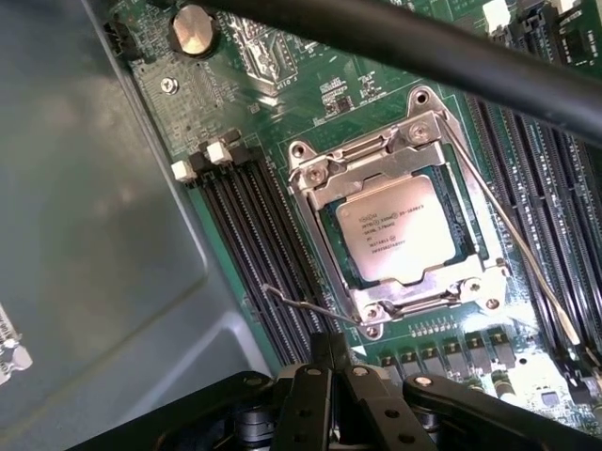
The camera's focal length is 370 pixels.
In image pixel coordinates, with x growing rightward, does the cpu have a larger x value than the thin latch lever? no
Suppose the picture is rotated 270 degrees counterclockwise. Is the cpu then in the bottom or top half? bottom
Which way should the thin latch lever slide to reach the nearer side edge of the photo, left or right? right
